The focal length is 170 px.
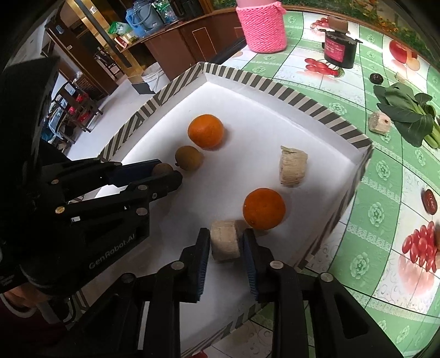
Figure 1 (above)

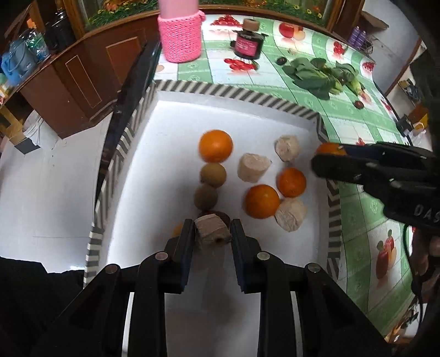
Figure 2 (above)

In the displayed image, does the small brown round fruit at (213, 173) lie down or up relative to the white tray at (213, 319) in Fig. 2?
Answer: up
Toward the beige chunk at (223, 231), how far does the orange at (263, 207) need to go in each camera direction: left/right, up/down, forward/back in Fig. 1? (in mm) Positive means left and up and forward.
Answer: [+27, -16, -4]
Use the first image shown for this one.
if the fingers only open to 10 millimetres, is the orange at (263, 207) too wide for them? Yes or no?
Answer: yes
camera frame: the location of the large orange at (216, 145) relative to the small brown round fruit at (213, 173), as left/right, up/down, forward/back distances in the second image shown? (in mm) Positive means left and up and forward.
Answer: [-3, +27, +1]
